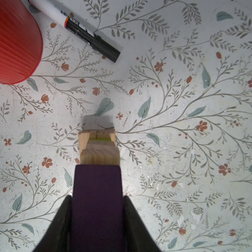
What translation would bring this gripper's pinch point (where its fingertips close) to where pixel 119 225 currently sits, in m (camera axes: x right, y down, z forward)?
(0.016, 0.000, -0.018)

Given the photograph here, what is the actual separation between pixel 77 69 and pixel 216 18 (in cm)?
20.6

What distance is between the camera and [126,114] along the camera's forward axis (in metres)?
0.218

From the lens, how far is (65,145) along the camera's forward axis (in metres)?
0.207

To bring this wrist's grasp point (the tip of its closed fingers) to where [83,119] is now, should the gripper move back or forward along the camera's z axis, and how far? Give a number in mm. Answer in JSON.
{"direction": "forward", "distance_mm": 114}

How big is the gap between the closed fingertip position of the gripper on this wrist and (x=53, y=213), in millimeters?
183

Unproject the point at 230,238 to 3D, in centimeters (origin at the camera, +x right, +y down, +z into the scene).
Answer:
(16.7, 17.5, 27.8)

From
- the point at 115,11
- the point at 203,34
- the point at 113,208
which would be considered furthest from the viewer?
the point at 203,34

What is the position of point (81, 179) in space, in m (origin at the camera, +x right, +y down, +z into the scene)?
(-0.027, 0.030, 0.081)

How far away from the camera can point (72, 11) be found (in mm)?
184

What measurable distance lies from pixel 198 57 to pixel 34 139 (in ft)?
0.885

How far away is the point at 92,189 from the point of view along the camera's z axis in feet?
0.262

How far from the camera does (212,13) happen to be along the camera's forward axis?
8.68 inches

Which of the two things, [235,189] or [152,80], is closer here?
[152,80]

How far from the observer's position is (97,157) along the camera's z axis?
9.7 centimetres

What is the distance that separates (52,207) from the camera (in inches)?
8.52

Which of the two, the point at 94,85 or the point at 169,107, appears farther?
the point at 169,107

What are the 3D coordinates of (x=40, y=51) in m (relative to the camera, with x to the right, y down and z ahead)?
(-0.120, -0.098, 0.178)

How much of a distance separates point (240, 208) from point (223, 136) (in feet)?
0.386

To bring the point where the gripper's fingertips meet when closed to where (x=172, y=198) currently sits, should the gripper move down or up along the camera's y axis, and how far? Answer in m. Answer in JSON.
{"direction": "down", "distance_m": 0.061}

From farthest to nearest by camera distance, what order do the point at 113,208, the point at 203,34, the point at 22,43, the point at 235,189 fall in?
the point at 235,189
the point at 203,34
the point at 22,43
the point at 113,208

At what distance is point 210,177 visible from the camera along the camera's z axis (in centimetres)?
25.6

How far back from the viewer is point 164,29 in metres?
0.211

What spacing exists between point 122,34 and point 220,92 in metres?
0.164

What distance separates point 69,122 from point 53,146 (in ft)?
0.139

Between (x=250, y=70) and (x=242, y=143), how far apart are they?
0.328 ft

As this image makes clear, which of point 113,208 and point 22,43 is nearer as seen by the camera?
point 113,208
